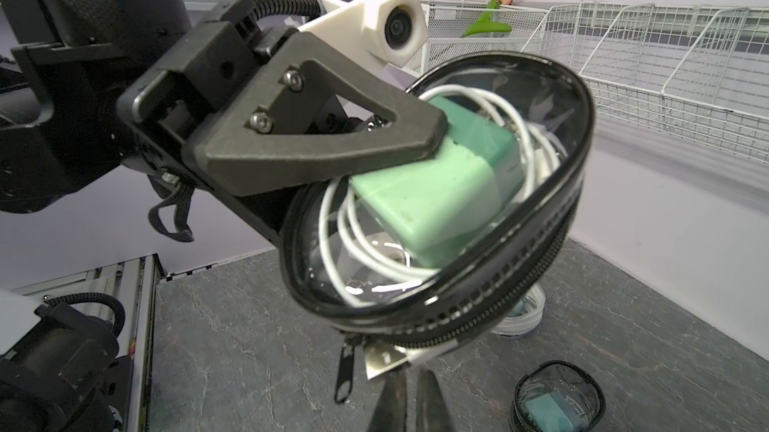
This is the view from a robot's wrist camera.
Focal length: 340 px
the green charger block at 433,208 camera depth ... 9.2 cm
